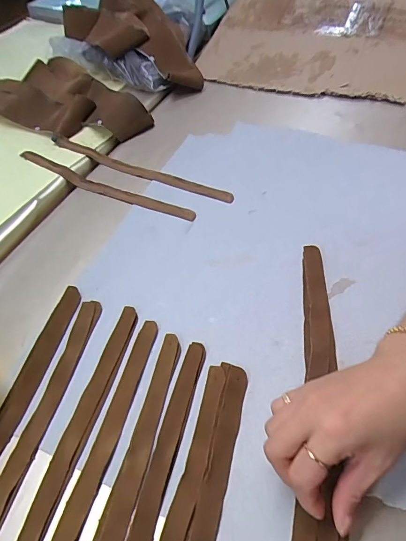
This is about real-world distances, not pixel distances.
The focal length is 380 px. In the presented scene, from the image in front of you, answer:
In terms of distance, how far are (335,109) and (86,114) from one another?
1.337ft

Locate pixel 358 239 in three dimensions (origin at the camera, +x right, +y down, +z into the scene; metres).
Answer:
(0.186, -0.037, 0.449)

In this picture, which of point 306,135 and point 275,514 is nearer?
point 275,514

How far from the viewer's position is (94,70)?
718 mm

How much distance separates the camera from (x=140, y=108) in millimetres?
591

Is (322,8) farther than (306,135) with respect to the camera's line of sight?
Yes

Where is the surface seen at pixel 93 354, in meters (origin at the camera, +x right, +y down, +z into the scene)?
(-0.113, 0.087, 0.389)

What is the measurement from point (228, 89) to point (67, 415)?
589 mm

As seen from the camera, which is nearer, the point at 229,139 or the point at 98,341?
the point at 98,341

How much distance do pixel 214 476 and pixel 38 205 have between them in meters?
0.414

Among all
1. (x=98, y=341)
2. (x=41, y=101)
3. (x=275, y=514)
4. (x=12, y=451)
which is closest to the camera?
(x=275, y=514)

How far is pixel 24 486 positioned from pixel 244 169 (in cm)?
44.3

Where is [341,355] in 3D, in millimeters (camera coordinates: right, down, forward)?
(135, 83, 369)

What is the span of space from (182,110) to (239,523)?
1.982 feet

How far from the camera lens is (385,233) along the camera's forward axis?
0.450 metres

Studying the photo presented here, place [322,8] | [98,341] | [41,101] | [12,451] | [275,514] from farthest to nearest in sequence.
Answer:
[322,8] → [41,101] → [98,341] → [12,451] → [275,514]

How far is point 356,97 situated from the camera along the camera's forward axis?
0.618m

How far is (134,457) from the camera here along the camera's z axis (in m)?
0.324

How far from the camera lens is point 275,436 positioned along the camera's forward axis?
0.278 meters

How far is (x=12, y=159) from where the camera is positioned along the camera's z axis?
0.595 meters

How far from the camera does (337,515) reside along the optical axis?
0.262 m

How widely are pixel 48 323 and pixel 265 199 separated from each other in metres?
0.313

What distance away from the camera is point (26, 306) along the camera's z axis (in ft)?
1.422
